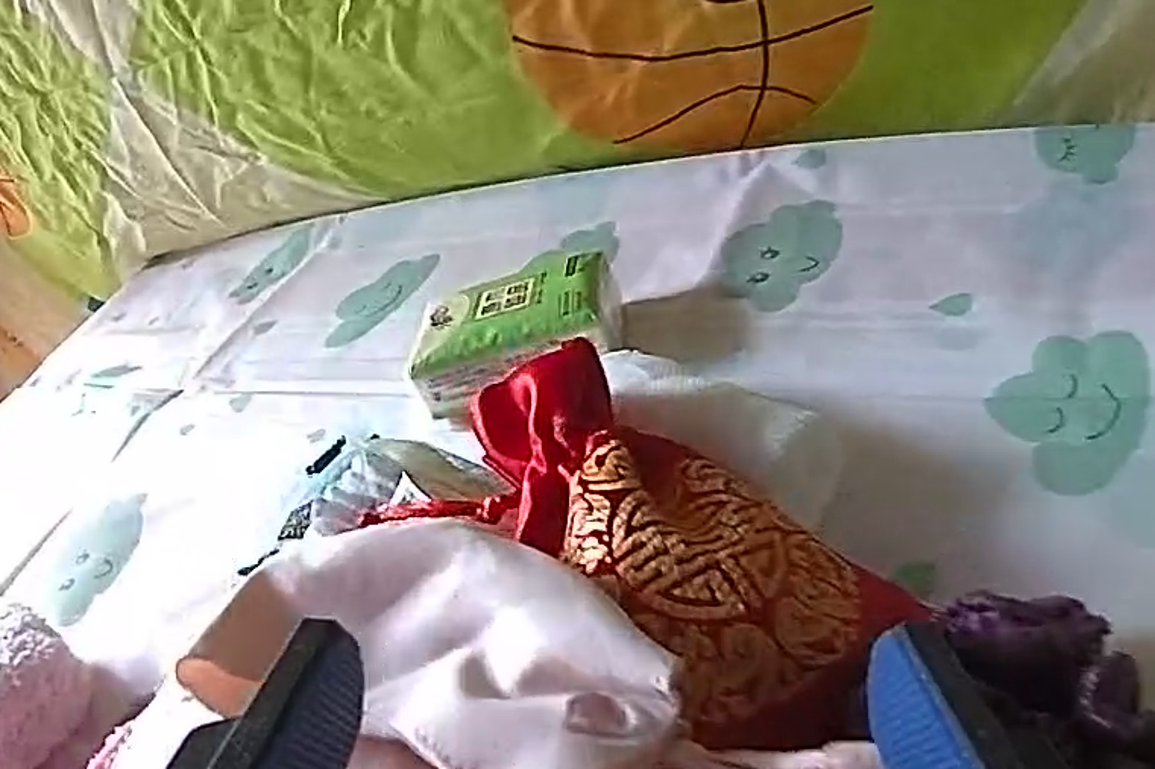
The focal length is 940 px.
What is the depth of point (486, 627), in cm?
16.5
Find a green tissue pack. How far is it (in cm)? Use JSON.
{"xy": [519, 320], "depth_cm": 30.1}
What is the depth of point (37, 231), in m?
0.597
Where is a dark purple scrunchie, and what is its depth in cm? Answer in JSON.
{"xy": [1073, 669], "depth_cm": 14.6}
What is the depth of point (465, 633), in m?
0.166
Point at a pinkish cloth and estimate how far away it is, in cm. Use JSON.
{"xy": [497, 654], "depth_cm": 16.0}
